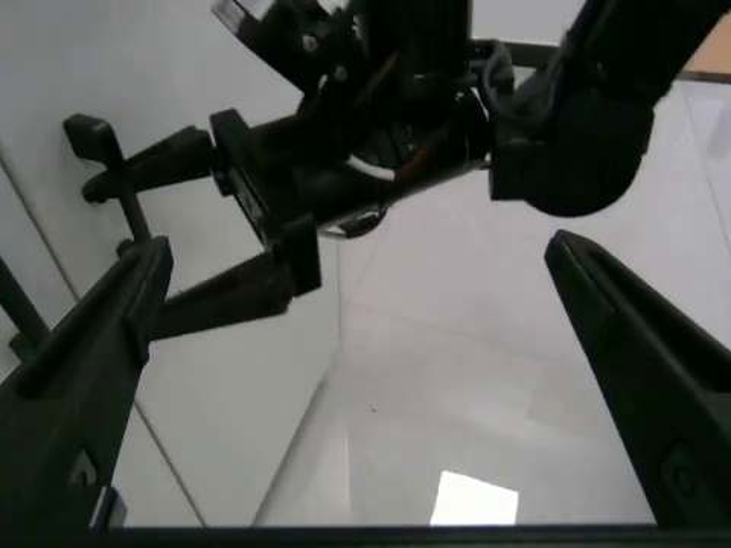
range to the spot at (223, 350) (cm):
48.0
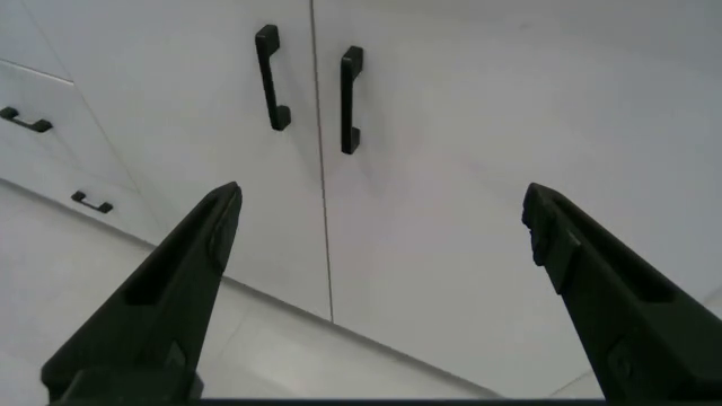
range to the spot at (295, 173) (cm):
43.1
